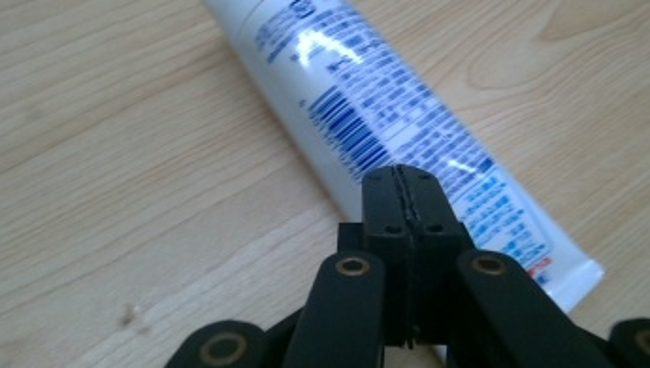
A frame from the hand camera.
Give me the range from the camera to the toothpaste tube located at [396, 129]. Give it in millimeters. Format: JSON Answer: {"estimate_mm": 116}
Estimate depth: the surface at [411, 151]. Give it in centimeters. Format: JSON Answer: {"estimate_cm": 11.5}
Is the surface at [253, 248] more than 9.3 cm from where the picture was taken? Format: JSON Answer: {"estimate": true}
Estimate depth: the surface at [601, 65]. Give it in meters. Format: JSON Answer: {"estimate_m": 0.163}
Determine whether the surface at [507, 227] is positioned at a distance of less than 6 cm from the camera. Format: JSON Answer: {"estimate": false}
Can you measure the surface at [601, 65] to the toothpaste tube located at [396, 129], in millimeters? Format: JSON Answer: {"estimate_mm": 113}
